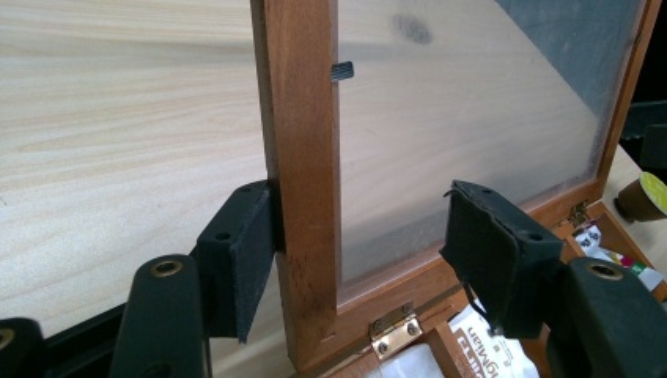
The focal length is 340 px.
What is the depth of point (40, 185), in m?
0.16
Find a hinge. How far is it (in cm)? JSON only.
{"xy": [392, 333], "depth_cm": 13.8}
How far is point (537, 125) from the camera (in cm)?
18.4
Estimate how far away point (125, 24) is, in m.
0.22
